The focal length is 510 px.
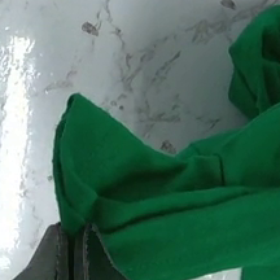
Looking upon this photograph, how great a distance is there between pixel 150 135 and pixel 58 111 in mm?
58

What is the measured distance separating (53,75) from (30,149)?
4.8 centimetres

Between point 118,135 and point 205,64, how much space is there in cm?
14.7

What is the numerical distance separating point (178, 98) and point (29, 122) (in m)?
0.091

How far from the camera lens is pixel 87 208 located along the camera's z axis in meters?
0.155

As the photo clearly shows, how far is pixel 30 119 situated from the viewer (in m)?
0.306

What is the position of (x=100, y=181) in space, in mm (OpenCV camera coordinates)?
(-13, 14, 169)

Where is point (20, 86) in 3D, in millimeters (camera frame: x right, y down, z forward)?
(-72, -32, 301)

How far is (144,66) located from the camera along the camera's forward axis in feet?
1.001

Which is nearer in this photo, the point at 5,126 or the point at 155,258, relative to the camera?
the point at 155,258

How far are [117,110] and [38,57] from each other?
0.186ft

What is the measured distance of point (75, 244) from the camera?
0.124 meters

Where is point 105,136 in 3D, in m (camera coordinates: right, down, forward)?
(-0.012, -0.001, 0.171)

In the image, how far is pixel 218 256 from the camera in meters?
0.186

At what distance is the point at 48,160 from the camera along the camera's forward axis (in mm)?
312

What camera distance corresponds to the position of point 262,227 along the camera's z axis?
20.0 cm

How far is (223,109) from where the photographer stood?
0.314 metres

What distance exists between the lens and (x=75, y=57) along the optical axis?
0.986 ft

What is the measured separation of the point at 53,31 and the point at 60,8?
14mm
